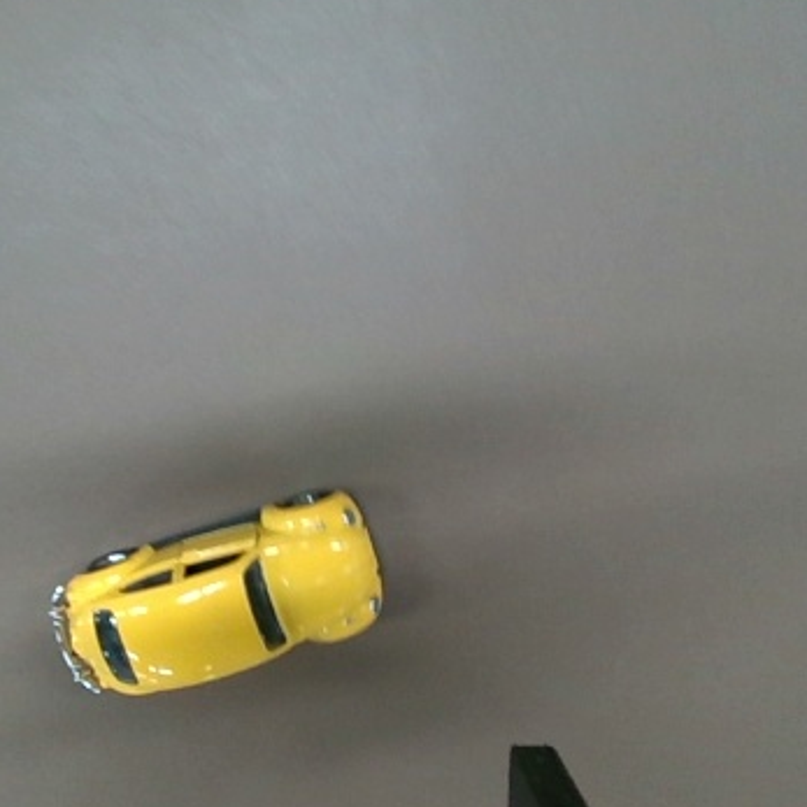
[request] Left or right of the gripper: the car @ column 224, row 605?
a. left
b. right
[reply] a. left
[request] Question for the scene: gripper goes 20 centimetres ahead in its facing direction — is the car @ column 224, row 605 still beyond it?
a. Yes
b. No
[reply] b. No
